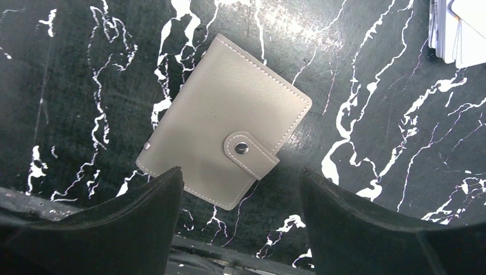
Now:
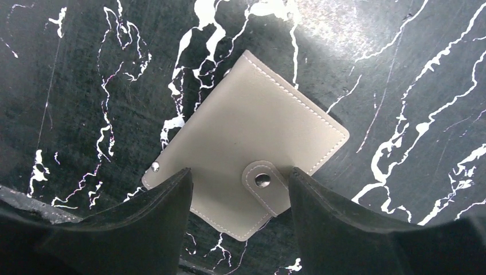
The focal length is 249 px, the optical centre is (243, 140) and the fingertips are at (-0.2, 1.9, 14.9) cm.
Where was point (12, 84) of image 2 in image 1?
[7, 85]
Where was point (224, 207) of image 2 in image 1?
[212, 179]
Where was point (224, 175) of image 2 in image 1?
[207, 147]
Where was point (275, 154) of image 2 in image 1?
[251, 124]
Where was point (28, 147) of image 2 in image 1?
[25, 144]
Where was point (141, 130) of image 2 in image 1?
[133, 116]
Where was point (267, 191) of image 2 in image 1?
[247, 157]
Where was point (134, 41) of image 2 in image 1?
[120, 34]
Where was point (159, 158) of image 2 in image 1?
[151, 139]
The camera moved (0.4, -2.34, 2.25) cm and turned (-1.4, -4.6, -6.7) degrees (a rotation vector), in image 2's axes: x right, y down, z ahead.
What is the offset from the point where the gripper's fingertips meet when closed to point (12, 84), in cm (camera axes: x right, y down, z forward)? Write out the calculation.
Match in image 1: (7, 85)
Lens distortion: small
Corrected for the turn = (7, 85) rotated by (1.4, 4.6, 6.7) degrees = (49, 58)
Parallax in x = 49 - 12 = 37 px
Pixels from centre = 49 - 243 = -194 px
Depth = (focal length * move right - pixels from centre * move ahead) / parallax = (249 * 0.4 - (-194) * 2.25) / 37 = (99.6 - (-436.5)) / 37 = 536.1 / 37 = 14.5 cm
Right of the camera ≈ -13.6 cm
Down from the camera ≈ -3.3 cm
Offset = (right, down, depth) - fingertips = (-13.6, -3.3, 14.5) - (-0.2, 1.9, 14.9) = (-13.4, -5.2, -0.4) cm
If I closed now, would that point be between the fingertips? no
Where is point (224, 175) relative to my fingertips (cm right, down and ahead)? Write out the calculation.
Match in image 1: (207, 147)
Lens distortion: small
Corrected for the turn = (207, 147) rotated by (1.4, 4.6, 6.7) degrees = (227, 138)
Parallax in y = 138 - 175 = -37 px
Pixels from centre = 138 - 140 = -2 px
Depth = (focal length * move down - pixels from centre * move ahead) / parallax = (249 * (-2.34) - (-2) * 2.25) / (-37) = (-582.66 - (-4.5)) / (-37) = -578.16 / (-37) = 15.6 cm
Right of the camera = (x - centre x) * depth / focal length = (224 - 243) * 15.6 / 249 = -1.2 cm
Down from the camera = (y - centre y) * depth / focal length = (175 - 140) * 15.6 / 249 = 2.2 cm
Offset = (right, down, depth) - fingertips = (-1.2, 2.2, 15.6) - (-0.2, 1.9, 14.9) = (-1.0, 0.3, 0.7) cm
If I closed now, would that point be between the fingertips? yes
